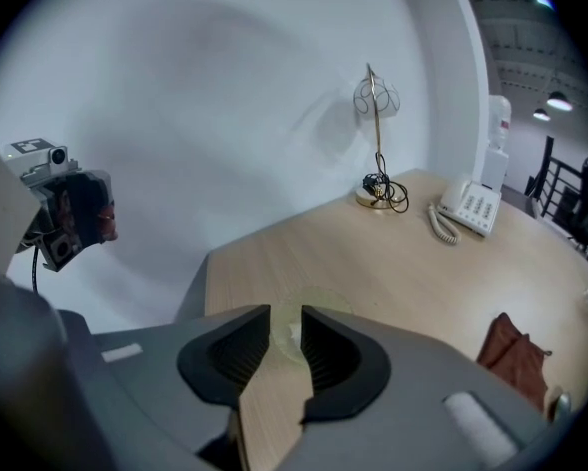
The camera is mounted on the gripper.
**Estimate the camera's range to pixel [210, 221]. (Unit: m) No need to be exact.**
Around 0.40 m.

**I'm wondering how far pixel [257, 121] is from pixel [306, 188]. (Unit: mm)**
Roughly 241 mm.

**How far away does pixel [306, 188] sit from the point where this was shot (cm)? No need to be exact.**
I'd say 47 cm.

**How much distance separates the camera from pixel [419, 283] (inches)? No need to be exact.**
Estimated at 9 in.

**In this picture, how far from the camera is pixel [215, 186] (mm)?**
361 mm from the camera.

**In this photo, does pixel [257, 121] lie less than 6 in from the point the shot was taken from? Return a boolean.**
false

